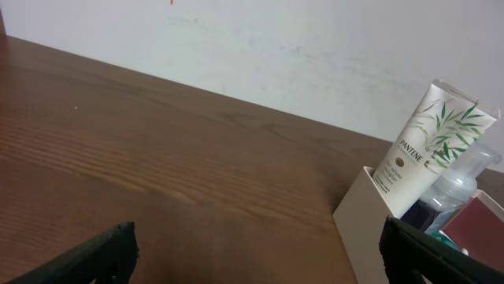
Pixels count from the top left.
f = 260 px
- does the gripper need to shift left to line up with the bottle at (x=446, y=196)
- no
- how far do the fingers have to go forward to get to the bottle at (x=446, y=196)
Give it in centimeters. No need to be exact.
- about 15 cm
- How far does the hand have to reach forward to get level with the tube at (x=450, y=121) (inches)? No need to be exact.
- about 6 in
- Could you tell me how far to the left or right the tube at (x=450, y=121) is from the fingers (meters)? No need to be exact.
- right 0.18 m
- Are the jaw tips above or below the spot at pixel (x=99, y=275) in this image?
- above
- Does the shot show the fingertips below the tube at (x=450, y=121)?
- yes
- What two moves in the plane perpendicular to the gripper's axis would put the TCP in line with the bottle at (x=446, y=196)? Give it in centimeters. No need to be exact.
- right 21 cm, down 10 cm
